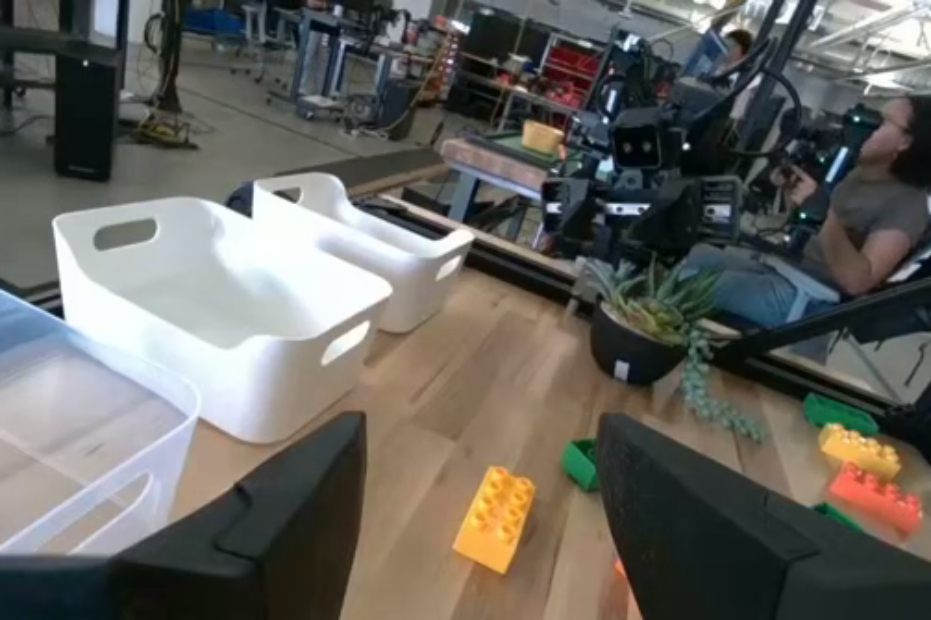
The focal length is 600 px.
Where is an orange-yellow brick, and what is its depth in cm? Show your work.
Position in the image: (489, 533)
Edge pixels: (470, 506), (522, 529)
Size in pixels = √((522 − 470)² + (529 − 506)²) = 57 px
True size ≈ 3.2 cm
Distance = focal length × true size / size in pixels = 600 × 3.2 / 57 = 33.7 cm
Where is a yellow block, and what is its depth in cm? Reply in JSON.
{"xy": [846, 446], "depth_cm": 57.6}
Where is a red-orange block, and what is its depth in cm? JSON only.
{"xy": [874, 493], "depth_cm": 50.0}
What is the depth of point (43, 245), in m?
2.578
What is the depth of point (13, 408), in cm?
33.0
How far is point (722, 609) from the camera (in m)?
0.071
